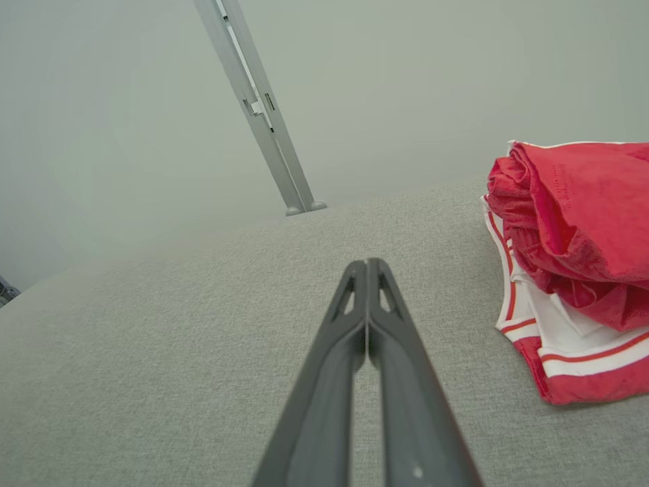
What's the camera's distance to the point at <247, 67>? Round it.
71 centimeters
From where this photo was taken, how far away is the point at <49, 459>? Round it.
27 centimeters
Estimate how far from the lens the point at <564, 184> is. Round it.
19 centimeters
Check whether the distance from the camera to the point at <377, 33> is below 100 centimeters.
yes
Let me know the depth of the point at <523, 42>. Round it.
60 centimeters
